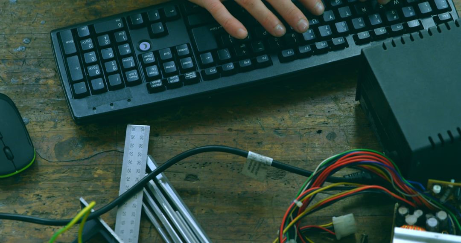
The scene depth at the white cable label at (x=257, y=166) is 80.2 centimeters.
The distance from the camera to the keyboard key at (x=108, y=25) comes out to 86.5 centimeters.
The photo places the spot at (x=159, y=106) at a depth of 84.5 centimeters.
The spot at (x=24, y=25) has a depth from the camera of 91.4 centimeters.
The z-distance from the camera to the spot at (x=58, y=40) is 86.3 centimeters.
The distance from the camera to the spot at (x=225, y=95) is 87.1 centimeters.
